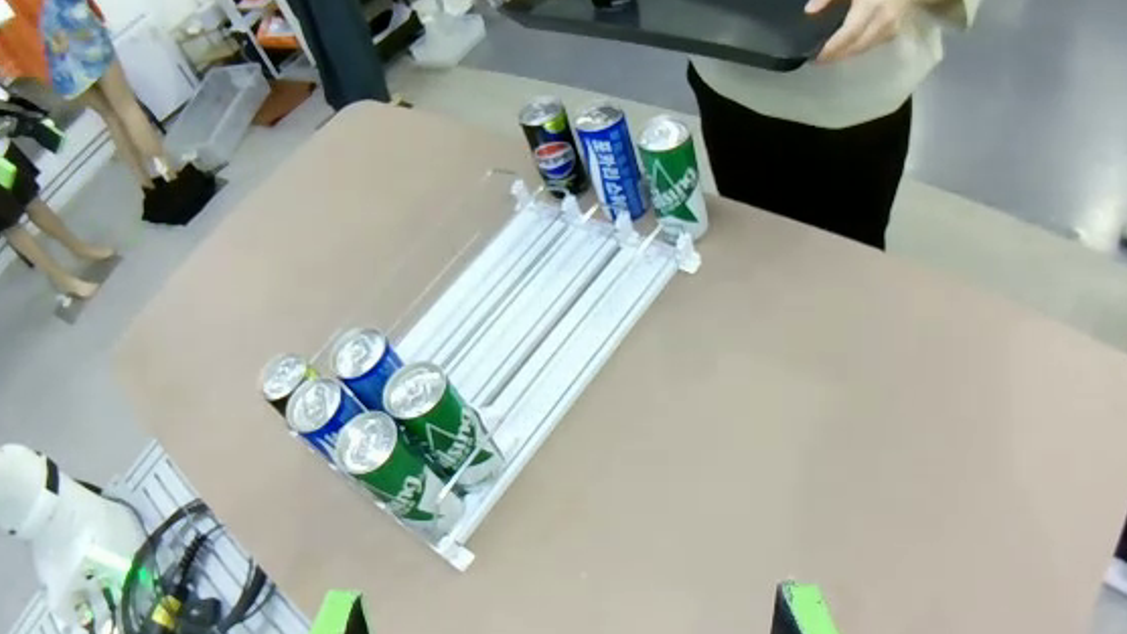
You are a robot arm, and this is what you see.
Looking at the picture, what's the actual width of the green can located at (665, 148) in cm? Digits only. 5.1
